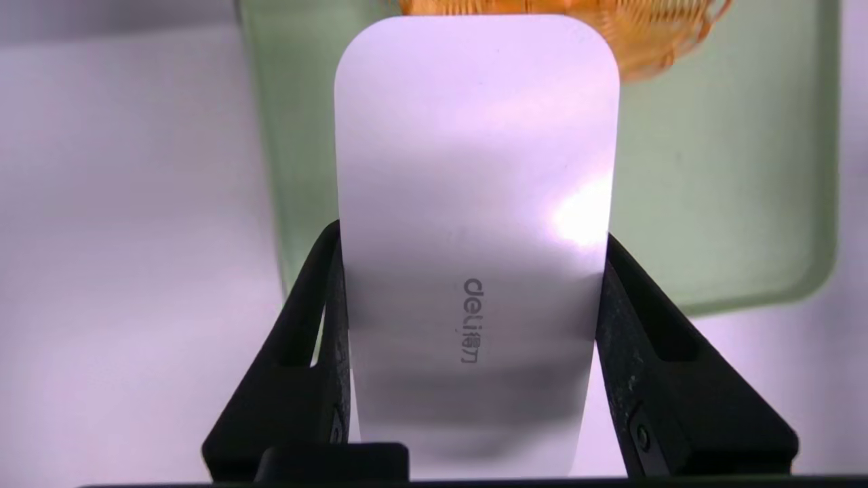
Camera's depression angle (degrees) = 82
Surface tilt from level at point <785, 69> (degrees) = 0
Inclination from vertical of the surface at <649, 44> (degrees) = 36
